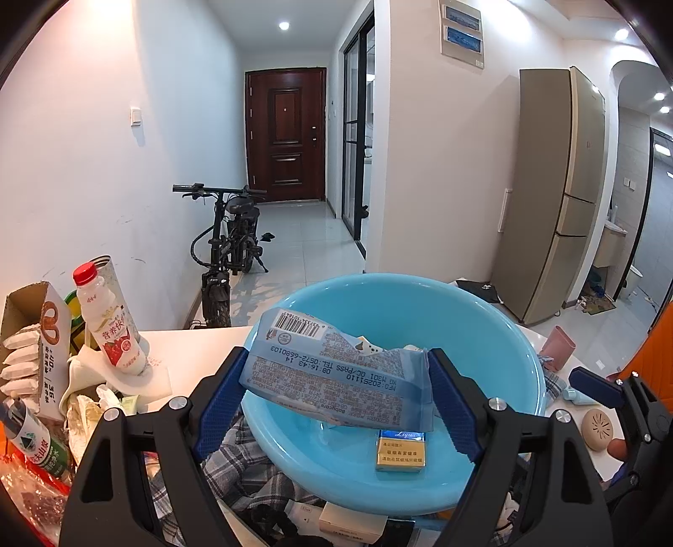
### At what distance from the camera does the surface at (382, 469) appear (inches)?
approximately 8.6 inches

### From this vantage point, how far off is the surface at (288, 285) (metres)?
approximately 1.955 metres

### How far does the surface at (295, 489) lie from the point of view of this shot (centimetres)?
approximately 19.5 centimetres

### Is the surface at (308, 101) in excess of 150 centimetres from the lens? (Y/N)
Y

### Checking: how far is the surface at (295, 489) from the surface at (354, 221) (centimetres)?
approximately 257.9 centimetres

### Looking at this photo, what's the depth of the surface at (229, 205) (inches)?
approximately 57.7 inches

